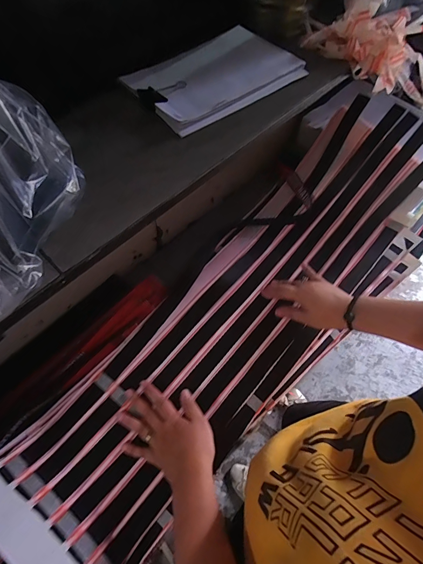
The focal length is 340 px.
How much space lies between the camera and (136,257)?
2.085 feet

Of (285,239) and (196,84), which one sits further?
(285,239)

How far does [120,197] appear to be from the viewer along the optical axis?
0.363 metres

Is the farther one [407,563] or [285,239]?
[285,239]

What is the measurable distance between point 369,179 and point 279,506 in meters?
0.608

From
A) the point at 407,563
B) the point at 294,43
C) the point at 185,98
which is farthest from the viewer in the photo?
the point at 294,43

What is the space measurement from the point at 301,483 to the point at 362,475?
5.5 cm

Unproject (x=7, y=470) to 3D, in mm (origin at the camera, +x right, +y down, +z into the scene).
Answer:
(-273, 253, 452)

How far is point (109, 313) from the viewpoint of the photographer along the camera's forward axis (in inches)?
22.93

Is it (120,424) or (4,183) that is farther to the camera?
(120,424)

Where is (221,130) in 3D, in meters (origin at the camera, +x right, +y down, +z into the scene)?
(0.013, -0.191, 0.424)

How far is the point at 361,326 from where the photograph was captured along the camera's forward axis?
0.498 meters

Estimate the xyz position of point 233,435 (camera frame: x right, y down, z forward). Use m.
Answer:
(0.034, 0.233, 0.512)

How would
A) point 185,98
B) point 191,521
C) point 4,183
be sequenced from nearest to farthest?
point 4,183
point 191,521
point 185,98

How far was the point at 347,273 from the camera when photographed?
0.690 meters

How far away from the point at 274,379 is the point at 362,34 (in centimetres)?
51.8

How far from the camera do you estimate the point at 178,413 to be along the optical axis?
0.496 metres

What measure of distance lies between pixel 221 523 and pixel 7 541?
0.251m

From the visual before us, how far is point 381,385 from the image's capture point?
132.1 centimetres

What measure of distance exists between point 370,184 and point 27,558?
0.773m

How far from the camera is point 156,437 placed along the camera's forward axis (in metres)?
0.479

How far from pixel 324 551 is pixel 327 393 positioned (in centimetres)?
116.7

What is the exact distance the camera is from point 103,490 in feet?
1.523
